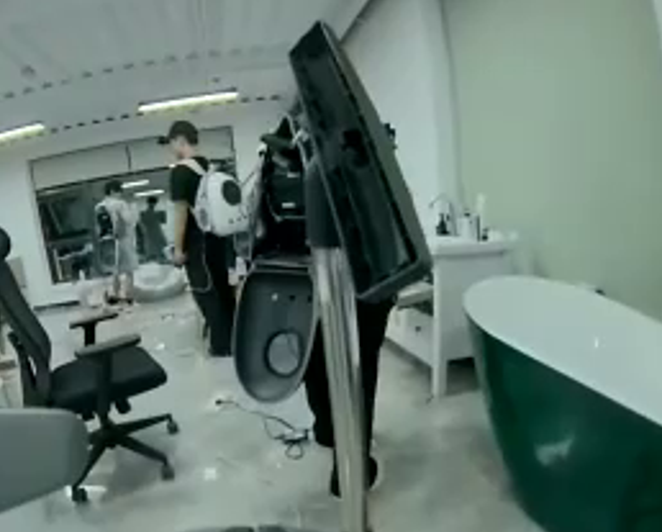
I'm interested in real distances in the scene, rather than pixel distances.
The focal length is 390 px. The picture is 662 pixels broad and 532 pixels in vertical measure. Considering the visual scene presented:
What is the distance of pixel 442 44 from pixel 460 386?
2243mm

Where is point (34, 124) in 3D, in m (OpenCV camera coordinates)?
(-3.268, -1.758, 3.603)

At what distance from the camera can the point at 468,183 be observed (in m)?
2.625

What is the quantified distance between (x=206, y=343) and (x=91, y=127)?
9.983ft

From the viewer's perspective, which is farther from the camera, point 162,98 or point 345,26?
point 162,98

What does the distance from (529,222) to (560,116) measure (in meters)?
0.576

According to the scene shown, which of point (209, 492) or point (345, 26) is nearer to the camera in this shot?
point (209, 492)

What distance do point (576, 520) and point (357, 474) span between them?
3.284ft

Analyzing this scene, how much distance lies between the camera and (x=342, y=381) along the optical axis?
0.359 m

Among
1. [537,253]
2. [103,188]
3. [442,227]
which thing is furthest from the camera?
[103,188]

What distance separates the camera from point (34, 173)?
3.778m

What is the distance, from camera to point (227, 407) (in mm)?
1936

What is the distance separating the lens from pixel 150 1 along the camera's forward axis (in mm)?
2694

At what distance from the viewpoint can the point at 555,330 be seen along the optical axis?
133.7 cm

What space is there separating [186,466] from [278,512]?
50.0cm

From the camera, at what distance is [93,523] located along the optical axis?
1027mm

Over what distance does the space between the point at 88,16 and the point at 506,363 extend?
3702 millimetres

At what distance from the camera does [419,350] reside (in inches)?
83.32

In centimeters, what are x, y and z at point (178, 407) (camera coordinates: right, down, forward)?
(-83.3, 77.3, 192.6)

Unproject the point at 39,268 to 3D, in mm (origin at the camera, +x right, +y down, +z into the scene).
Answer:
(-3451, -77, 3865)

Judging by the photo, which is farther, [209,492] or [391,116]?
[391,116]

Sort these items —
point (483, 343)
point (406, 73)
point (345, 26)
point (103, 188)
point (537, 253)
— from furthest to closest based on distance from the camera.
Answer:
1. point (103, 188)
2. point (345, 26)
3. point (406, 73)
4. point (537, 253)
5. point (483, 343)

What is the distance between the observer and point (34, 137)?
374.1 cm
